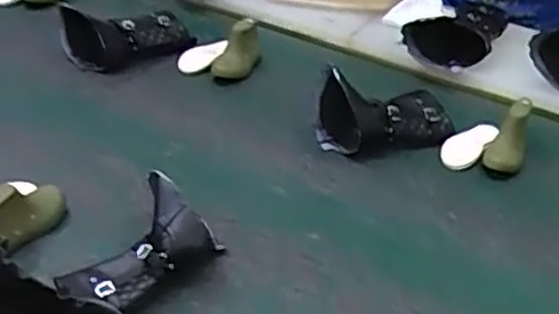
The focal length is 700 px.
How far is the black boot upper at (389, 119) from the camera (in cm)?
105.6
